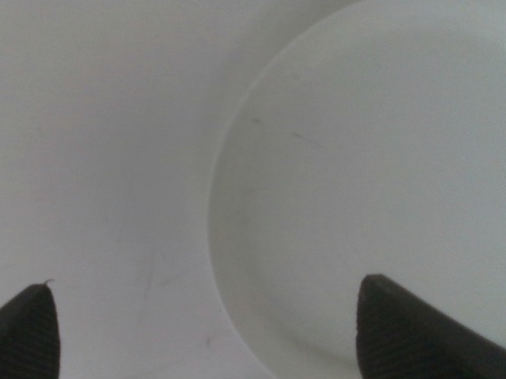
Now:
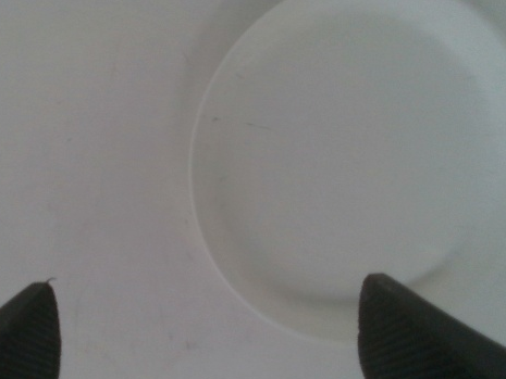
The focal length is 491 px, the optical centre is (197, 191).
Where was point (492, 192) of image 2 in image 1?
out of view
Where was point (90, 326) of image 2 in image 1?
out of view
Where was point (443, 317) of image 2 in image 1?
on the gripper
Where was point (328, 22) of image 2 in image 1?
out of view
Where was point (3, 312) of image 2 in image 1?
on the gripper
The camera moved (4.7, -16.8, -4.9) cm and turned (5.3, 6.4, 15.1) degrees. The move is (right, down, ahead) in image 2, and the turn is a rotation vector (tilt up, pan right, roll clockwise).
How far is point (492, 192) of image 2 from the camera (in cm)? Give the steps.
Match in image 1: out of view, so can't triangulate
Depth by eye ≈ 26.7 cm
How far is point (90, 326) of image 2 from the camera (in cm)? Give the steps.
Match in image 1: out of view, so can't triangulate
Depth by eye ≈ 25.3 cm
